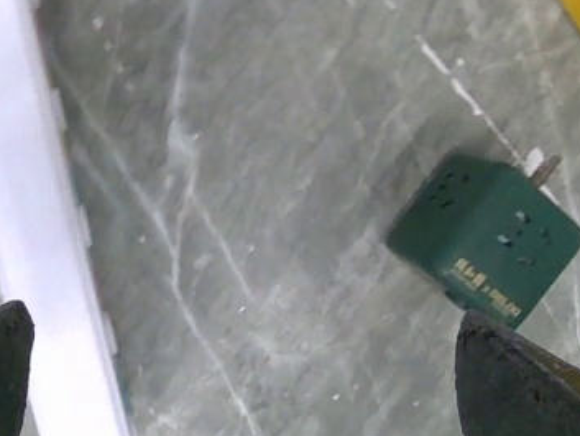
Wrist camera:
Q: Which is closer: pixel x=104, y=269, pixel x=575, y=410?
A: Pixel x=575, y=410
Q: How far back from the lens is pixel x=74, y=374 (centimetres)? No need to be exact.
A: Roughly 24 cm
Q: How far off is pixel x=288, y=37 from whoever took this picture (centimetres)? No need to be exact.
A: Roughly 32 cm
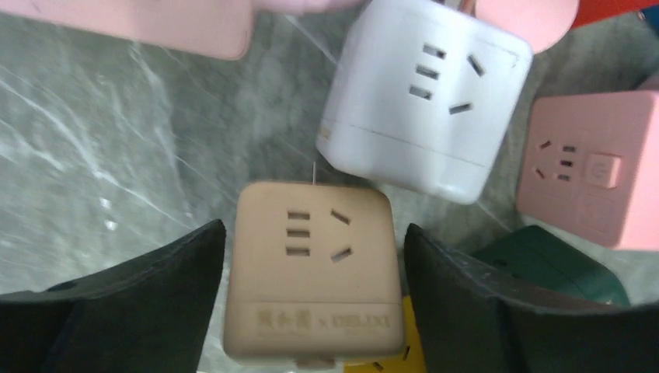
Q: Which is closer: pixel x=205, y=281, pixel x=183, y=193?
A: Pixel x=205, y=281
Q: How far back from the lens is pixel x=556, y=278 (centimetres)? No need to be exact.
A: Roughly 13 cm
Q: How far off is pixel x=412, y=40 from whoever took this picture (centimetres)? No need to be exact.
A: Roughly 10 cm
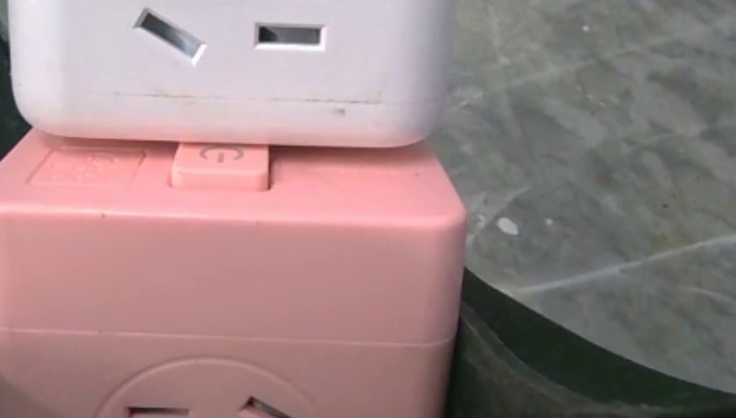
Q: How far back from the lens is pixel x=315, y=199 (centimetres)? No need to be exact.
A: Roughly 9 cm
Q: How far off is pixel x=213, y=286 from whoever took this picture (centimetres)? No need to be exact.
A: Roughly 9 cm
